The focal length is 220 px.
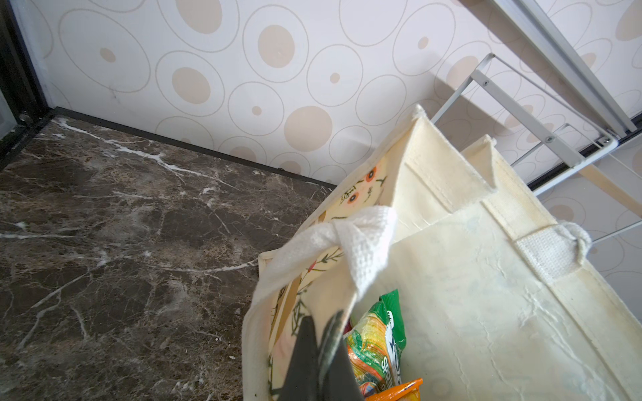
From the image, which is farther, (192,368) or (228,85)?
(228,85)

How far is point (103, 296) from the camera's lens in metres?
0.252

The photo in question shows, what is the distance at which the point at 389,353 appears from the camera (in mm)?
227

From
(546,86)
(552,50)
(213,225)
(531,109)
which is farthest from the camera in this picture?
(531,109)

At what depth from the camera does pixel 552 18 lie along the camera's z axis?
1.242ft

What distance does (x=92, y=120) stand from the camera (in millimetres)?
374

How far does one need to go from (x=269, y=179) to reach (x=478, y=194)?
0.392 metres

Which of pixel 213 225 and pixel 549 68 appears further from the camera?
pixel 549 68

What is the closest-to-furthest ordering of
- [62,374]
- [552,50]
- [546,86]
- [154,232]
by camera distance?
[62,374] → [154,232] → [552,50] → [546,86]

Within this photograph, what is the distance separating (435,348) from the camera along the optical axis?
0.829ft

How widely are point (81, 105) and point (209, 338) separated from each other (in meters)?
0.419

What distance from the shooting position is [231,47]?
0.352m

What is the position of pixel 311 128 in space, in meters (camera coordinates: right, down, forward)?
(-0.014, -0.146, 0.484)

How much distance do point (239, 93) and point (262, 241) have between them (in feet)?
0.827

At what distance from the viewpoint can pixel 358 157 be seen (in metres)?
0.563

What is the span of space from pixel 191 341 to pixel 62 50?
0.424 metres

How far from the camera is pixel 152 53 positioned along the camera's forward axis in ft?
1.123

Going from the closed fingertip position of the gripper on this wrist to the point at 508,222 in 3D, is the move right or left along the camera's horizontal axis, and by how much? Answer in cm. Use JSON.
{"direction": "right", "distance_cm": 16.6}

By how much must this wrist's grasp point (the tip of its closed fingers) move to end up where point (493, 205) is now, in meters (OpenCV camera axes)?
(0.154, -0.048, 0.101)

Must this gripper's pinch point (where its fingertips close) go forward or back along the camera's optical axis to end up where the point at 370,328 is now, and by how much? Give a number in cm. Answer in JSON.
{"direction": "forward", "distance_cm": 13.4}

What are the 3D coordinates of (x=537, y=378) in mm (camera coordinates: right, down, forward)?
(195, 147, 198)

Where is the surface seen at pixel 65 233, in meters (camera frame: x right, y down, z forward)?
(-0.303, 0.036, 0.268)

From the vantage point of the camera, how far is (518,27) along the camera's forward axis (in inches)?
13.86

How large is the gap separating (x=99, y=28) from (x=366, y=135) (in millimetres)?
472

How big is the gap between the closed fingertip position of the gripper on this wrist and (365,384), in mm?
159

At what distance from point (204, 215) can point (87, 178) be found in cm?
15.6

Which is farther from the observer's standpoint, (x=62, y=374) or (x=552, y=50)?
(x=552, y=50)
